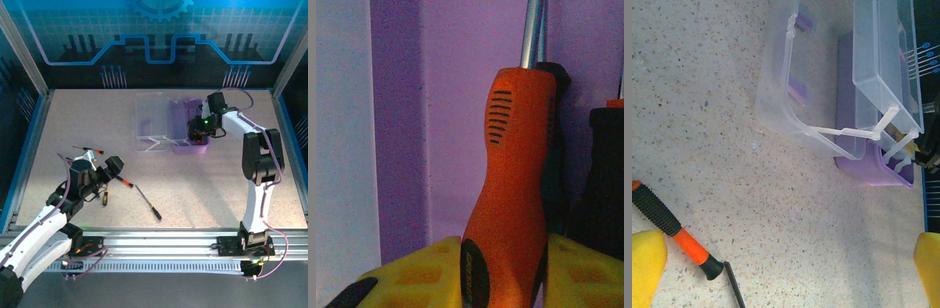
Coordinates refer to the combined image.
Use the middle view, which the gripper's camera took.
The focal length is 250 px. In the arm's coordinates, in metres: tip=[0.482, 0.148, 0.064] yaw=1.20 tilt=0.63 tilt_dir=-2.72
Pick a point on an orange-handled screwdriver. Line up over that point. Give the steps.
Orange-handled screwdriver: pixel (510, 185)
Spot straight below the gripper: (504, 249)
Offset right in the image ~ 0.009 m
Offset up in the image ~ 0.026 m
Image right, in the arm's axes = (cos(yaw), sin(yaw)) = (cos(1.20), sin(1.20)) = (0.362, 0.932)
Image up, in the arm's axes = (-sin(yaw), cos(yaw)) = (-0.932, 0.362)
Move = offset right * image right + offset up * image up = 0.009 * (0.362, 0.932) + 0.026 * (-0.932, 0.362) = (-0.021, 0.018) m
Target = tip + move = (0.482, 0.148) + (-0.021, 0.018) = (0.461, 0.166) m
Length of the move = sqrt((-0.021)**2 + 0.018**2) = 0.028 m
Lined up to begin with (within 0.02 m)? 0.028 >= 0.02, so no
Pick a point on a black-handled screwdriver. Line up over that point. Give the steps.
Black-handled screwdriver: pixel (615, 173)
Spot straight below the gripper: (504, 249)
Offset right in the image ~ 0.036 m
Offset up in the image ~ 0.028 m
Image right, in the arm's axes = (cos(yaw), sin(yaw)) = (cos(1.20), sin(1.20)) = (0.362, 0.932)
Image up, in the arm's axes = (-sin(yaw), cos(yaw)) = (-0.932, 0.362)
Move = offset right * image right + offset up * image up = 0.036 * (0.362, 0.932) + 0.028 * (-0.932, 0.362) = (-0.013, 0.044) m
Target = tip + move = (0.482, 0.148) + (-0.013, 0.044) = (0.469, 0.192) m
Length of the move = sqrt((-0.013)**2 + 0.044**2) = 0.046 m
Lined up to begin with (within 0.02 m)? 0.046 >= 0.02, so no
